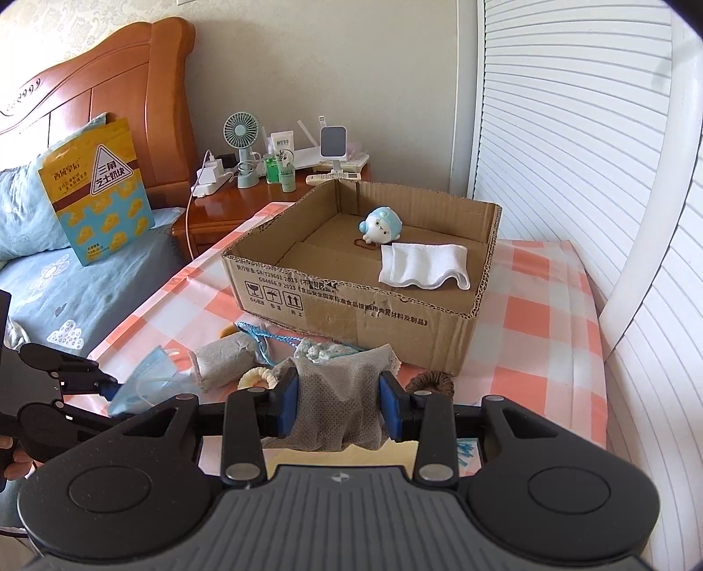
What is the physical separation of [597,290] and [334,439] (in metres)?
0.45

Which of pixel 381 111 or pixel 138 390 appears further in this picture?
pixel 381 111

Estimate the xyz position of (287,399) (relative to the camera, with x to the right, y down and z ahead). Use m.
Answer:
(-0.019, 0.035, 0.111)

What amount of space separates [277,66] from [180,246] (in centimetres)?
59.7

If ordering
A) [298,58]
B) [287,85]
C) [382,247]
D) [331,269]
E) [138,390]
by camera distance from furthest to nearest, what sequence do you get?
[287,85], [298,58], [382,247], [331,269], [138,390]

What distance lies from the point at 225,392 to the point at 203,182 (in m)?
0.71

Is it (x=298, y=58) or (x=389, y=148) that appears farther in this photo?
(x=389, y=148)

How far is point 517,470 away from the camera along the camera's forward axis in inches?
2.20

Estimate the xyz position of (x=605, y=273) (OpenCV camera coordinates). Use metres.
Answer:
(0.372, -0.038, 0.350)

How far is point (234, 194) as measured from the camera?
2.587 ft

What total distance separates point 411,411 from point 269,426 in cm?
4.5

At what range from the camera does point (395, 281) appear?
0.34 meters

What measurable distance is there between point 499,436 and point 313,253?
360mm

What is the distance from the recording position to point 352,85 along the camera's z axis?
32.05 inches

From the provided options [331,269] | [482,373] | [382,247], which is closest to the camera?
[482,373]

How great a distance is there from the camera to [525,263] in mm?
397

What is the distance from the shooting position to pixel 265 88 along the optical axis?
820 millimetres

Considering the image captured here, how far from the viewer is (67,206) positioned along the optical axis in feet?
1.73

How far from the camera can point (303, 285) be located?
0.28 meters

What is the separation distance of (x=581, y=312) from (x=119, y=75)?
1229 mm

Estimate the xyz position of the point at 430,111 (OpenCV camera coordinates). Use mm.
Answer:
(268, -570, 847)

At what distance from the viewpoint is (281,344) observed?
304 millimetres

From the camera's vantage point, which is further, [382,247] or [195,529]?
[382,247]
